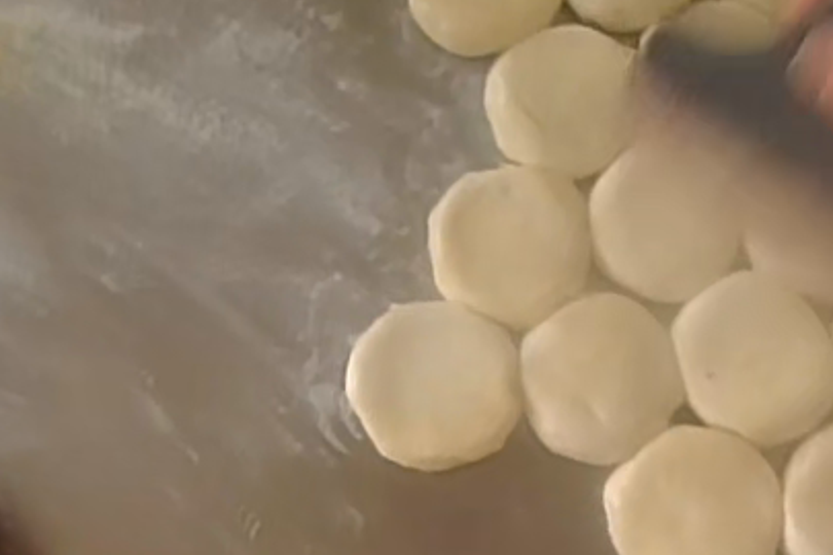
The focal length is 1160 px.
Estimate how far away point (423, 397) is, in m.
0.412
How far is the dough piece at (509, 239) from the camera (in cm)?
42.9
